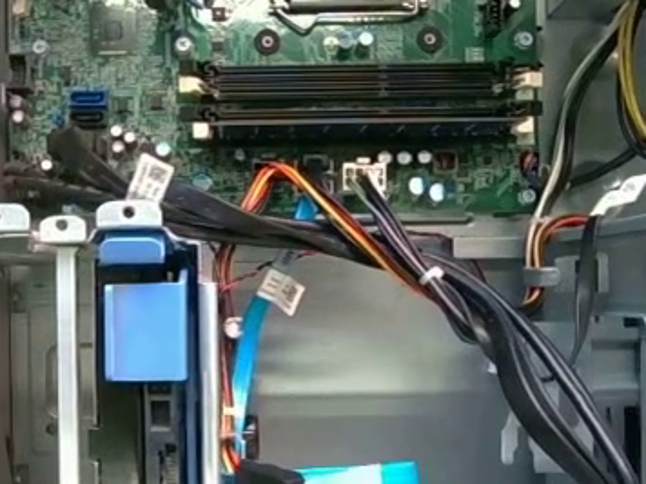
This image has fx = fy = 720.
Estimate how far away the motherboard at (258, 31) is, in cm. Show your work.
Real span ≈ 24.5 cm
Edge pixels: (9, 31), (538, 31)
Span in the image = 538 − 9 = 529 px
Distance from the camera = focal length × real span / span in the image = 720 × 24.5 / 529 = 33.3 cm
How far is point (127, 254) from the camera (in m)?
0.187
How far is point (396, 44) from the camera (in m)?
0.330
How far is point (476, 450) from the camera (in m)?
0.348
